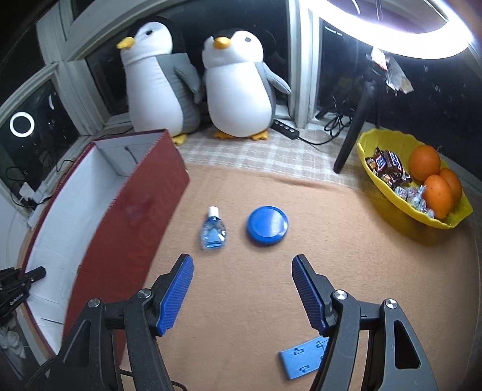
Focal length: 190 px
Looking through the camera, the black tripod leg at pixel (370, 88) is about 18.0 cm away.
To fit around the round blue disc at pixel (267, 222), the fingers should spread 4.9 cm.
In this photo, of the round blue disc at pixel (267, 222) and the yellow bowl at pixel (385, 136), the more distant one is the yellow bowl.
